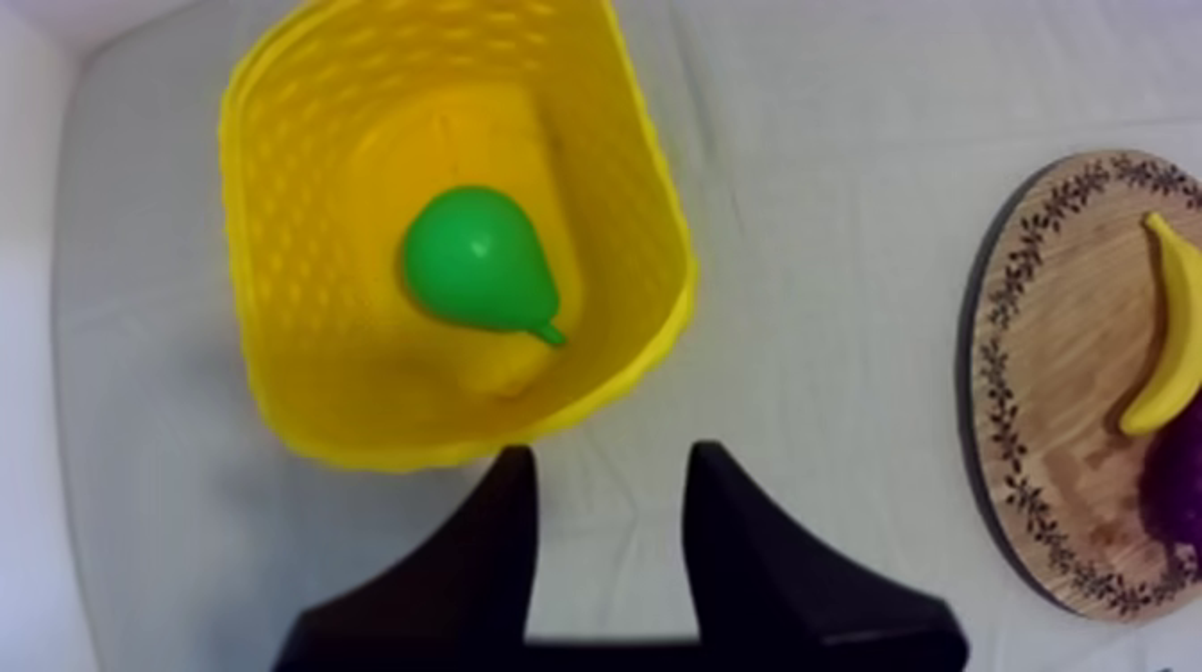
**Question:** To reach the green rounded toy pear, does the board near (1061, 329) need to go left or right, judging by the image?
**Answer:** left

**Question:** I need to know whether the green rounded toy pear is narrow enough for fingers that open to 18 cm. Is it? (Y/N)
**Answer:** Y

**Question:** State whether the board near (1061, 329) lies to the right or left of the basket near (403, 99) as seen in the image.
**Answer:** right

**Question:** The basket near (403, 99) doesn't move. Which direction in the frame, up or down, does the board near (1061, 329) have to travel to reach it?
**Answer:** up

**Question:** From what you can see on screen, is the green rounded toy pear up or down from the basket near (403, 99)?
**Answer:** down

